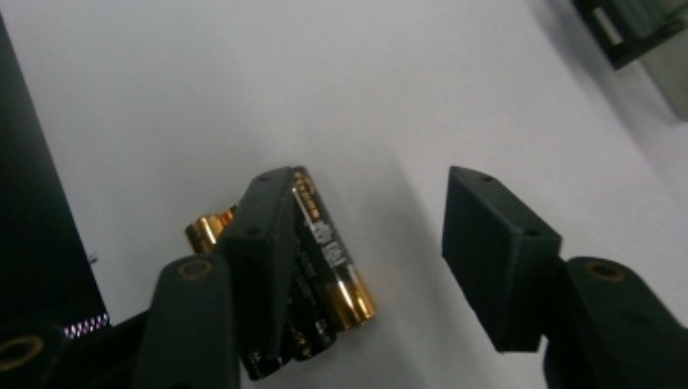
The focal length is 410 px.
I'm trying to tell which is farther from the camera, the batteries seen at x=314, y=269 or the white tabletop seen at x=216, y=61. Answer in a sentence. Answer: That's the white tabletop.
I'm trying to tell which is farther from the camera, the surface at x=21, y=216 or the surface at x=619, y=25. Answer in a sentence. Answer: That's the surface at x=21, y=216.
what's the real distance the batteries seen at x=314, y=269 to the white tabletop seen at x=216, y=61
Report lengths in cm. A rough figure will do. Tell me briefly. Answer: roughly 8 cm
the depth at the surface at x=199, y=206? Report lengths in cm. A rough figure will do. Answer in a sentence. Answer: Its depth is about 13 cm.
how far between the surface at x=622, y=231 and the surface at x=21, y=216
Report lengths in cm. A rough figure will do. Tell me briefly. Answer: Just about 20 cm.
